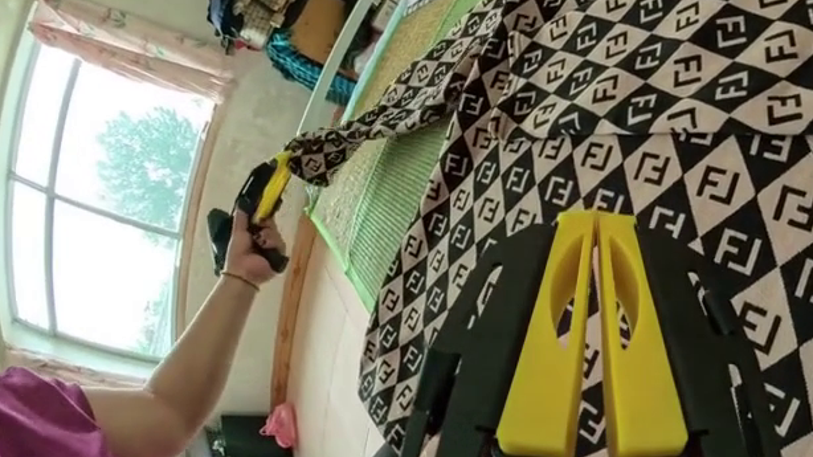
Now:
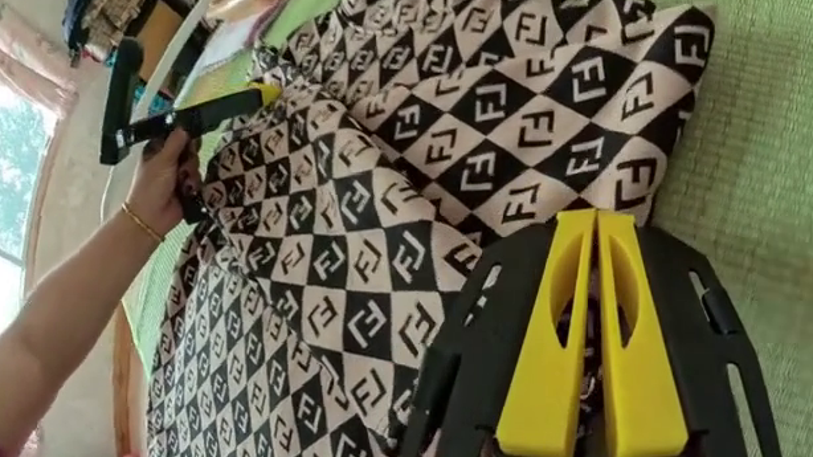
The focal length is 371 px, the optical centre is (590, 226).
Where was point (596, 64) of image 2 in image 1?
out of view
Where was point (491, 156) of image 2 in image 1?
out of view
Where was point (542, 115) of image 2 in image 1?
out of view
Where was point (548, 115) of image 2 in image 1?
out of view
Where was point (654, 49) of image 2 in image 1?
out of view
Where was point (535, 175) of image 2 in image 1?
out of view
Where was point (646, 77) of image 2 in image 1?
out of view
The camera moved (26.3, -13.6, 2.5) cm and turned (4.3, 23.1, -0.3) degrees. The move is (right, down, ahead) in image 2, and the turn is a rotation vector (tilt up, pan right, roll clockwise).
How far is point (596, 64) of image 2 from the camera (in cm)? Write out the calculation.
In image 1: out of view, so can't triangulate
Depth by eye ~ 27.8 cm
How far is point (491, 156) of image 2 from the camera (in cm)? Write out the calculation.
In image 1: out of view, so can't triangulate
Depth by eye ~ 29.0 cm
